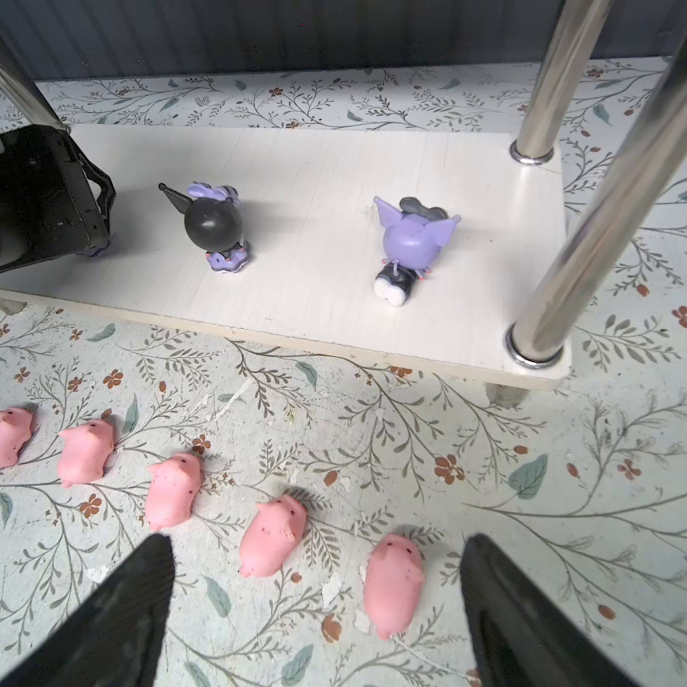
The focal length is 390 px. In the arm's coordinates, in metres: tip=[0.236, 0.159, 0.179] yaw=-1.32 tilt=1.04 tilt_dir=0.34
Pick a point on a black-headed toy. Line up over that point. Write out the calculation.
Black-headed toy: at (213, 229)
Where the gripper would land: (357, 578)
Offset right in the picture ≈ -0.071 m
Offset up in the picture ≈ 0.174 m
Picture right, in the arm's axes = (cos(yaw), sin(yaw)) = (cos(-1.32), sin(-1.32)) = (0.248, -0.969)
Picture up, in the arm's axes = (-sin(yaw), cos(yaw)) = (0.969, 0.248)
Move = offset right × picture right + offset up × picture up = -0.071 × (0.248, -0.969) + 0.174 × (0.969, 0.248) = (0.151, 0.112) m
Goal = tip + move = (0.236, 0.159) + (0.151, 0.112) = (0.387, 0.271) m
Length of the move = √(0.151² + 0.112²) = 0.188 m
Lined up before moving (within 0.02 m)? 0.188 ≥ 0.02, so no
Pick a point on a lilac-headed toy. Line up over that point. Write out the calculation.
Lilac-headed toy: at (410, 238)
Where the gripper would land: (357, 578)
Offset right in the picture ≈ 0.048 m
Offset up in the picture ≈ 0.158 m
Picture right, in the arm's axes = (cos(yaw), sin(yaw)) = (cos(-1.32), sin(-1.32)) = (0.248, -0.969)
Picture up, in the arm's axes = (-sin(yaw), cos(yaw)) = (0.969, 0.248)
Move = offset right × picture right + offset up × picture up = 0.048 × (0.248, -0.969) + 0.158 × (0.969, 0.248) = (0.165, -0.007) m
Goal = tip + move = (0.236, 0.159) + (0.165, -0.007) = (0.401, 0.152) m
Length of the move = √(0.165² + (-0.007)²) = 0.165 m
Lined up before moving (within 0.02 m)? 0.165 ≥ 0.02, so no
